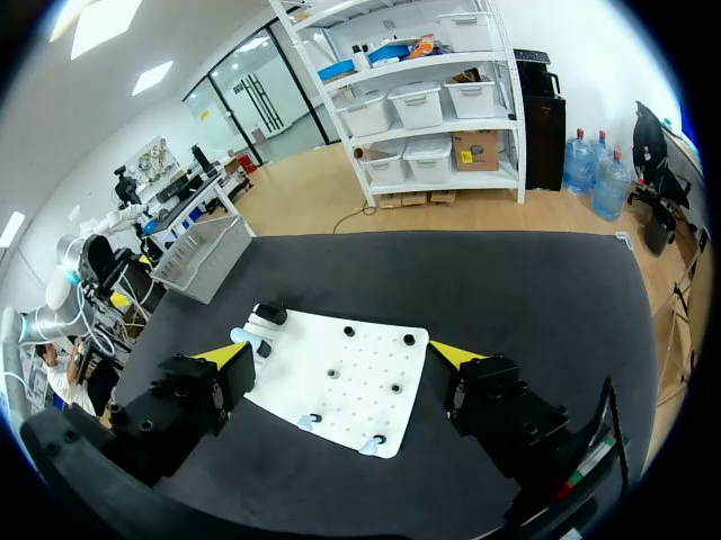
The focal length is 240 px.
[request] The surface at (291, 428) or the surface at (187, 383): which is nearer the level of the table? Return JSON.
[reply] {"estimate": "surface at (291, 428)"}
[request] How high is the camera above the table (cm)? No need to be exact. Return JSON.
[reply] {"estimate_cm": 27}
